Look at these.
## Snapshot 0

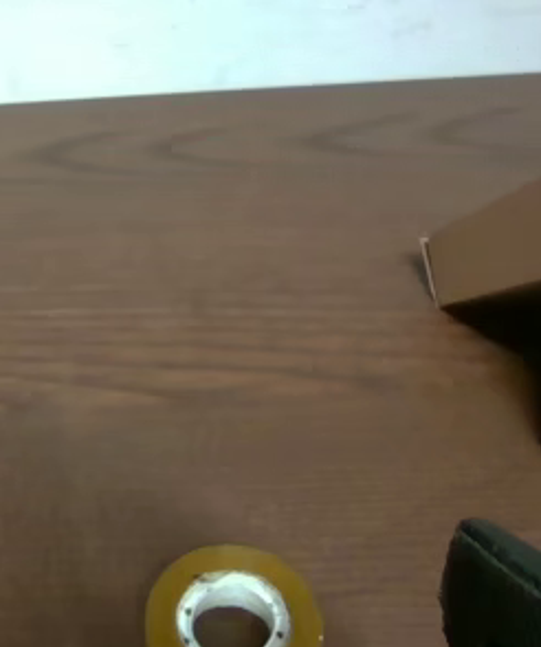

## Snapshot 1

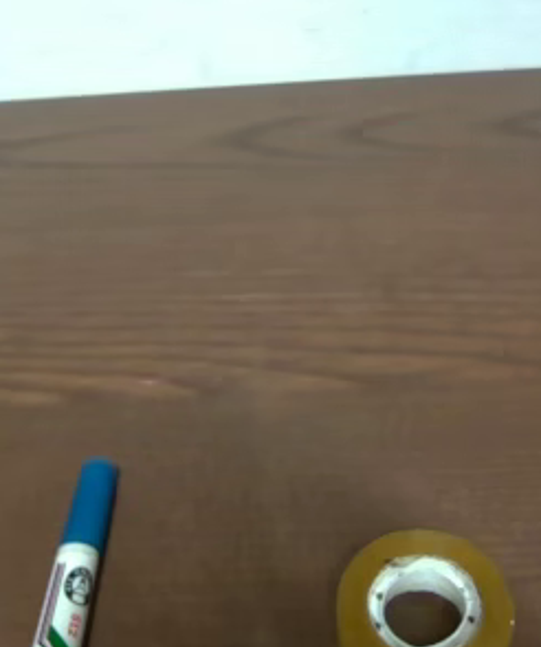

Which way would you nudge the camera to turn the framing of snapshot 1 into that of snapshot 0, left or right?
Right.
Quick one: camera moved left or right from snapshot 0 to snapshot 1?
Left.
